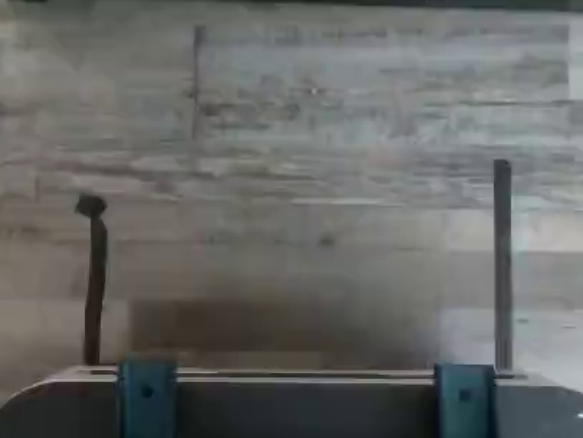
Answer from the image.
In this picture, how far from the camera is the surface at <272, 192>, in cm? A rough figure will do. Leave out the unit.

99

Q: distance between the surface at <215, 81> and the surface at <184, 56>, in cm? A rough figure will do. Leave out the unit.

4

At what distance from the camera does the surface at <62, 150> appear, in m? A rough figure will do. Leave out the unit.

0.98

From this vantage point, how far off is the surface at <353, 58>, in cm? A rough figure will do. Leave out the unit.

100

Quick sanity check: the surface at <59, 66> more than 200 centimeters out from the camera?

No

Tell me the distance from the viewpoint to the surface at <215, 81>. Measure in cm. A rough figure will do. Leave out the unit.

99

